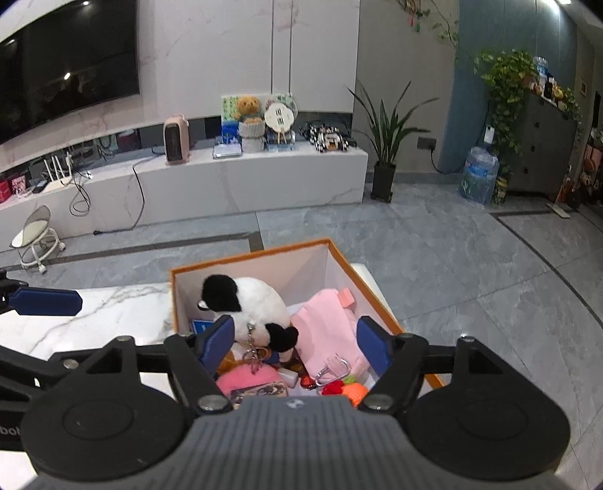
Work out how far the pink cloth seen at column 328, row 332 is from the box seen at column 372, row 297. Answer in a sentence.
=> The pink cloth seen at column 328, row 332 and the box seen at column 372, row 297 sit about 2.7 inches from each other.
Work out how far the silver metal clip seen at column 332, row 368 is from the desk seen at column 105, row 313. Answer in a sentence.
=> The silver metal clip seen at column 332, row 368 and the desk seen at column 105, row 313 sit about 14.9 inches from each other.
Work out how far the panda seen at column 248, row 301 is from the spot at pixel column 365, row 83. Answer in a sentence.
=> The panda seen at column 248, row 301 and the spot at pixel column 365, row 83 sit about 64.5 inches from each other.
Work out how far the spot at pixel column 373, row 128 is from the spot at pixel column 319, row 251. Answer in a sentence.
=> The spot at pixel column 373, row 128 and the spot at pixel column 319, row 251 sit about 52.6 inches from each other.
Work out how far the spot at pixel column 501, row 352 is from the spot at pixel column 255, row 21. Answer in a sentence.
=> The spot at pixel column 501, row 352 and the spot at pixel column 255, row 21 sit about 73.4 inches from each other.
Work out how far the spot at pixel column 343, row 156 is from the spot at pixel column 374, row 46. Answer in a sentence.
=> The spot at pixel column 343, row 156 and the spot at pixel column 374, row 46 sit about 29.6 inches from each other.
